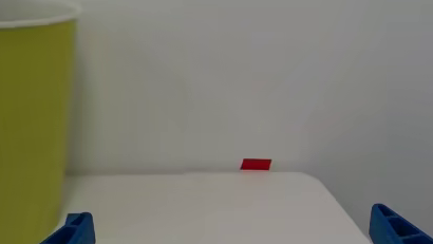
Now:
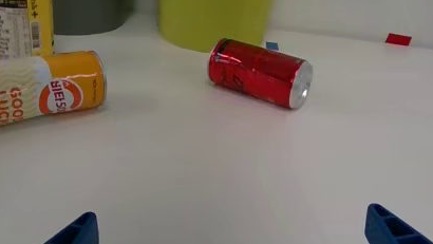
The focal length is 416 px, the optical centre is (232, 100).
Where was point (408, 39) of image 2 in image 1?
[267, 163]
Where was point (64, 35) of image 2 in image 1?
out of view
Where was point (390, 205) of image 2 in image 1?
out of view
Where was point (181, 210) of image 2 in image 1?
out of view
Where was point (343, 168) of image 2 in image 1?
out of view
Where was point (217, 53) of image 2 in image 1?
out of view
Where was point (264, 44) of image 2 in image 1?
[63, 221]
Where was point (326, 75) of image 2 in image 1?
out of view
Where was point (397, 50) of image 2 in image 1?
[254, 183]
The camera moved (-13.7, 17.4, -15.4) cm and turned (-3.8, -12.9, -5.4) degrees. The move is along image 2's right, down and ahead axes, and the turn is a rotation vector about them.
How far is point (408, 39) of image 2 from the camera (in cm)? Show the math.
Same point in image 1: (267, 163)
Lens distortion: small
With the camera's turn undone = (267, 163) rotated by (3.8, 12.9, 5.4) degrees = (359, 145)
Shift in y = 145 - 39 = 106 px
Pixels from centre = 145 - 100 = 45 px
Depth = (focal length * move down - pixels from centre * move ahead) / shift = (416 * 17.4 - 45 * (-15.4)) / 106 = (7238.4 - (-693)) / 106 = 7931.4 / 106 = 74.8 cm
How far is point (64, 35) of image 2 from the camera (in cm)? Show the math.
Same point in image 1: out of view, so can't triangulate
Depth by eye: about 56.7 cm
